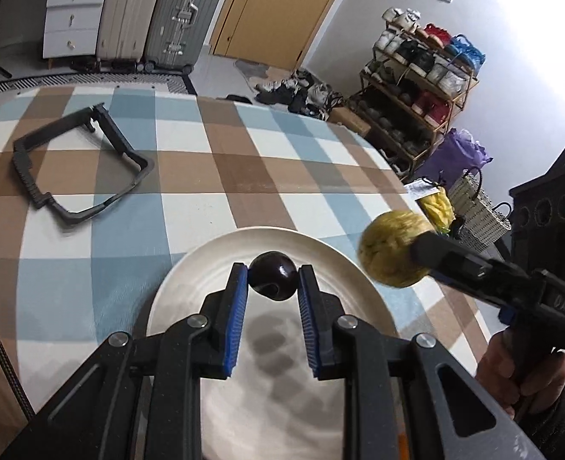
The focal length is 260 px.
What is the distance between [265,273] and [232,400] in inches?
3.97

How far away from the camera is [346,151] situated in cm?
44.5

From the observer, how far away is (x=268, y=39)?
1843mm

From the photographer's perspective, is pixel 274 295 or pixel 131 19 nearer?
pixel 274 295

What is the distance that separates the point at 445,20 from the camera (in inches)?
42.41

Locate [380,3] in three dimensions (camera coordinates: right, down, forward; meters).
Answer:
(0.838, -1.802, 1.405)

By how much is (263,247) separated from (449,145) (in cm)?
137.1

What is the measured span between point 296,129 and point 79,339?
0.415 m

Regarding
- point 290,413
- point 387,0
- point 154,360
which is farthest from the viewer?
point 387,0

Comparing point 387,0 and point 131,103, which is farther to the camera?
point 387,0

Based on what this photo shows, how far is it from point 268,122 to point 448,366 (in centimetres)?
40.5

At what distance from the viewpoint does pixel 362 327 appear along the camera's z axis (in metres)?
0.076

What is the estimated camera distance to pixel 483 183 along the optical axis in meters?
1.250

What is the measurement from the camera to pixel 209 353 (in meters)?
0.070

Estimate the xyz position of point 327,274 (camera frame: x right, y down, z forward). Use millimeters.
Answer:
(41, 41, 235)

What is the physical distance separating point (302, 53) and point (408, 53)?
1320 millimetres

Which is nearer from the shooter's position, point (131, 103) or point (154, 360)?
point (154, 360)

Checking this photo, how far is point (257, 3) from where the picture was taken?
1485 mm

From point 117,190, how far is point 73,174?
2.10 inches

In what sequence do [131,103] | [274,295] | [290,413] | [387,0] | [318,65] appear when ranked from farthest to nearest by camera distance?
[318,65], [387,0], [131,103], [290,413], [274,295]

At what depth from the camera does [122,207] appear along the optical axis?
0.638ft

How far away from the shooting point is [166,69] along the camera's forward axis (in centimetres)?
123.4

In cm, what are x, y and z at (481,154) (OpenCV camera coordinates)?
(105.0, -35.5, 103.0)
